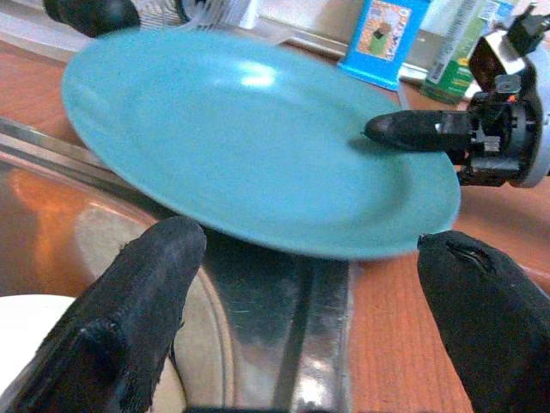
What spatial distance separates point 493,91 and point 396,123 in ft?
0.217

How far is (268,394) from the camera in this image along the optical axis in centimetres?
12.5

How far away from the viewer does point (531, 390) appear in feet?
0.200

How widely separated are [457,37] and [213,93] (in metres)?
0.472

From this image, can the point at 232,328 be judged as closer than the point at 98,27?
Yes

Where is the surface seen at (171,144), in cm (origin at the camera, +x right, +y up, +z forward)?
(-6.2, 3.8, 20.4)

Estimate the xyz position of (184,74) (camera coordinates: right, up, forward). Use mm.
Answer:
(-67, 98, 251)

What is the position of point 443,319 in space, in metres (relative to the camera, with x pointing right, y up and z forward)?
(0.042, -0.028, 0.088)

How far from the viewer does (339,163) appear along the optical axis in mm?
246

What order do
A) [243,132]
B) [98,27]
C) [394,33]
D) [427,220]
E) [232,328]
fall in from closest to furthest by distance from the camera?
[232,328] → [427,220] → [243,132] → [98,27] → [394,33]

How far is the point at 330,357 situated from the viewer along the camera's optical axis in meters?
0.143

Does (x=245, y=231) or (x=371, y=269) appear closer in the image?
(x=245, y=231)

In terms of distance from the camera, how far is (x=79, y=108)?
179 millimetres

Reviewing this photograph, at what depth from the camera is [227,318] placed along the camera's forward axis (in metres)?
0.147

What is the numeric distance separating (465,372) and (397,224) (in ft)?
0.398

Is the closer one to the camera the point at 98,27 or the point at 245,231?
the point at 245,231

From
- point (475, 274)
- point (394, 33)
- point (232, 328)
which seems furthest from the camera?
point (394, 33)

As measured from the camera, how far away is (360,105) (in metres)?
0.284

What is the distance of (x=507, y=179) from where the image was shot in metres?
0.242

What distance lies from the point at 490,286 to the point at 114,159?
6.18 inches

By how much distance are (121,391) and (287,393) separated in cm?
8.1

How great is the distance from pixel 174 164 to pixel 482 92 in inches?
8.46

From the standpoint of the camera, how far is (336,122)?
0.280 m
